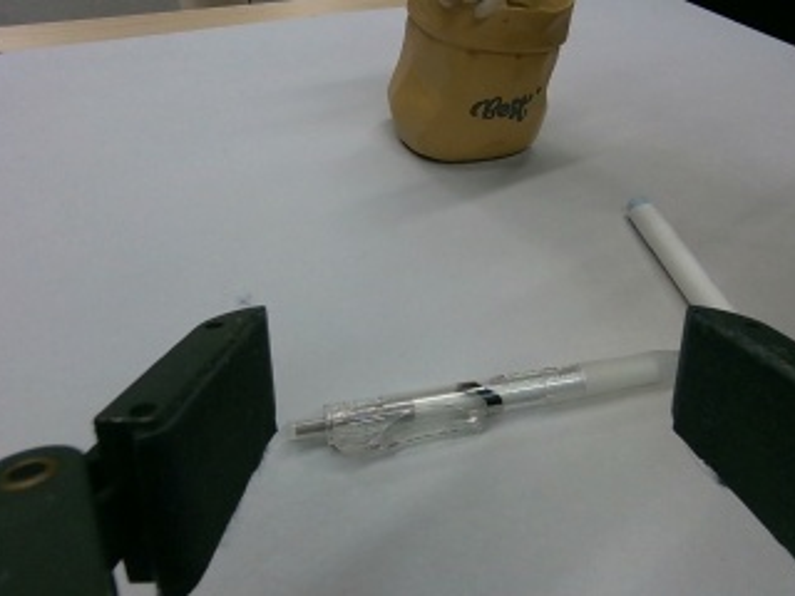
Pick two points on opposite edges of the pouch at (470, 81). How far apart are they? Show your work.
Physical size ≈ 7.8 cm
Edges: (391, 81), (547, 81)
Apparent size = 547 - 391 = 156 px
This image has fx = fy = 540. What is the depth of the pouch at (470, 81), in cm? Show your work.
Distance from the camera = focal length × physical size / apparent size = 540 × 7.8 / 156 = 27.0 cm
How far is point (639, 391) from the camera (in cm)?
19.2
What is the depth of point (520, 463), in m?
0.17
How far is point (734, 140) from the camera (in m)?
0.35
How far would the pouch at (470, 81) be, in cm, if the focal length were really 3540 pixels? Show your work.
Distance from the camera = focal length × physical size / apparent size = 3540 × 7.8 / 156 = 177.0 cm
